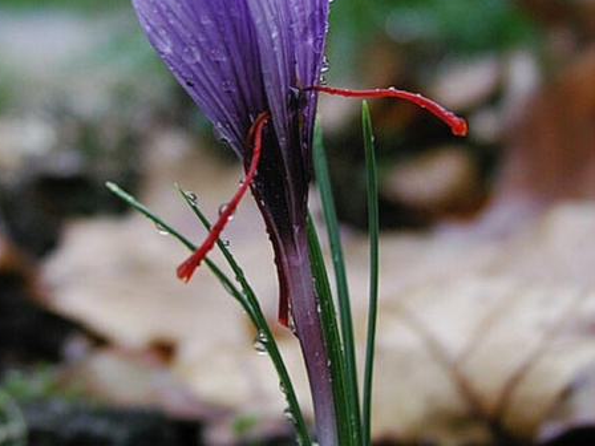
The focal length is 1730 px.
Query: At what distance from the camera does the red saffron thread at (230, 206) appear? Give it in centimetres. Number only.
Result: 22.5
